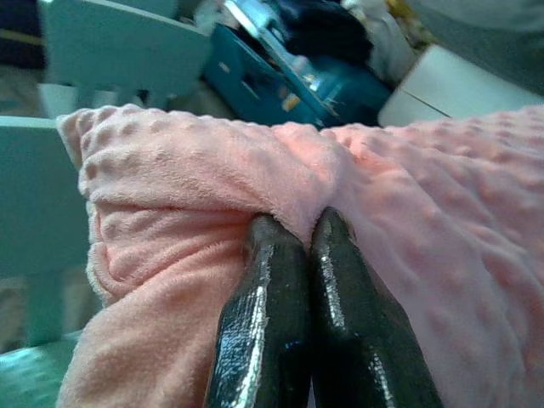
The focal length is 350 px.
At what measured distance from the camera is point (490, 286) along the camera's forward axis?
0.425 feet

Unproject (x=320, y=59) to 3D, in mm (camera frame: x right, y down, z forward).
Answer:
(119, -365, 846)

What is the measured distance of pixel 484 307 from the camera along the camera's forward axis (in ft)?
0.407

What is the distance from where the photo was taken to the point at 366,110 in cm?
82.9

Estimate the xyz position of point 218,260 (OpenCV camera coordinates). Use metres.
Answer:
(-0.016, 0.016, 0.102)

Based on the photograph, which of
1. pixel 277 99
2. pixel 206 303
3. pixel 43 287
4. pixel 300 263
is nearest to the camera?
pixel 300 263

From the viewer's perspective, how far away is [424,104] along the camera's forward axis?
2.530ft

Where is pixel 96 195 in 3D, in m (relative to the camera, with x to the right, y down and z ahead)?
(-0.070, -0.004, 0.135)

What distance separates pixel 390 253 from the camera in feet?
0.389

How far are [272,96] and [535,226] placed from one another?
0.829 metres

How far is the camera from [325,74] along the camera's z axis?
82.2 cm

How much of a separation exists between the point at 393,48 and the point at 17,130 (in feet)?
2.810

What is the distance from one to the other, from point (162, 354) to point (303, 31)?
0.868 metres

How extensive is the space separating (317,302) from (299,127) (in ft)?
0.349

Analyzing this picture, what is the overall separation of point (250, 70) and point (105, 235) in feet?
3.105

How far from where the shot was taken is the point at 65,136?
17.7 cm

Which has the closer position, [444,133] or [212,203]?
[212,203]

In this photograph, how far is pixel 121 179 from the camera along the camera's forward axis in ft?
0.432

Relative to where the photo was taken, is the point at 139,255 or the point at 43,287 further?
the point at 43,287

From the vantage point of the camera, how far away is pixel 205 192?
109mm

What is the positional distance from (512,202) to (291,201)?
0.135 m

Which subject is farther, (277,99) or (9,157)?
(277,99)

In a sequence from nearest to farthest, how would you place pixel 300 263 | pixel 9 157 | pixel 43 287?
pixel 300 263 < pixel 9 157 < pixel 43 287
